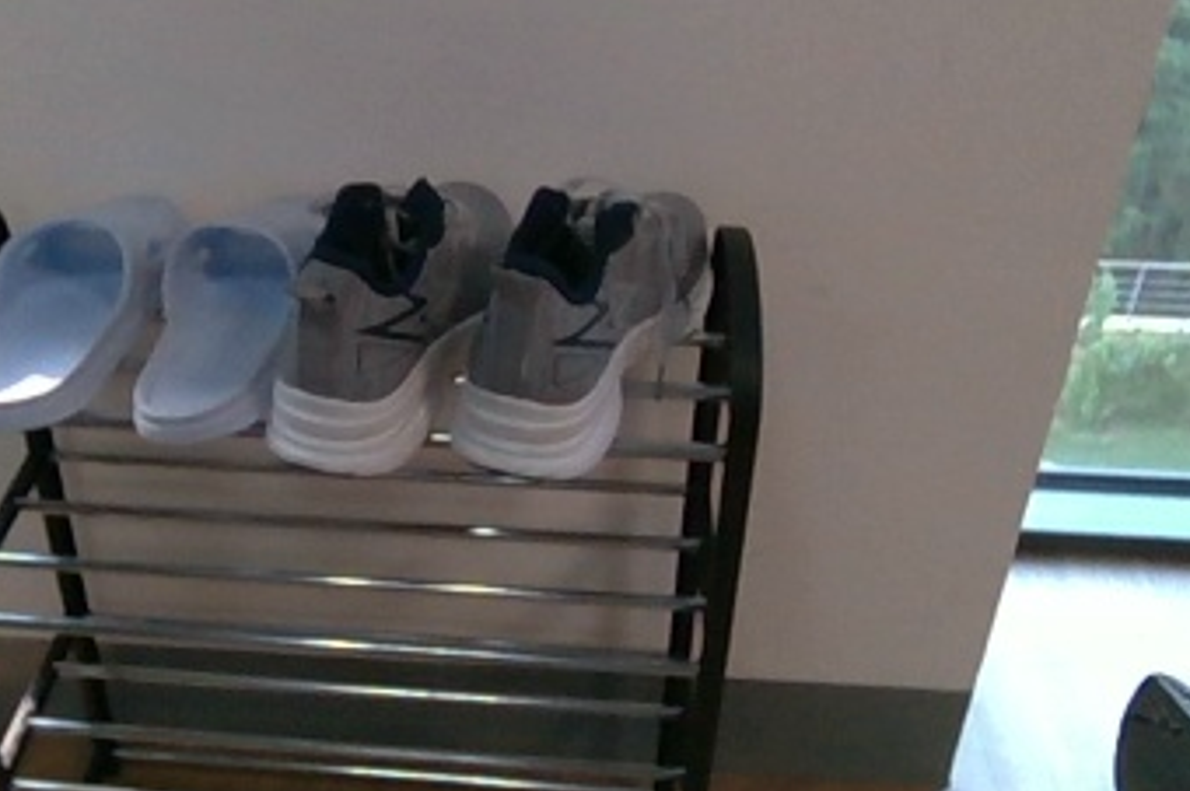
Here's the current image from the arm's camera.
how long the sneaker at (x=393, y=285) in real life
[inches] 6.3 inches
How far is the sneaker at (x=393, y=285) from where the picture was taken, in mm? 698 millimeters
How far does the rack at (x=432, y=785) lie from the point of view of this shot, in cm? 109.9 centimeters
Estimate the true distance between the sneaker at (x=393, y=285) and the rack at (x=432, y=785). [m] 0.541 meters
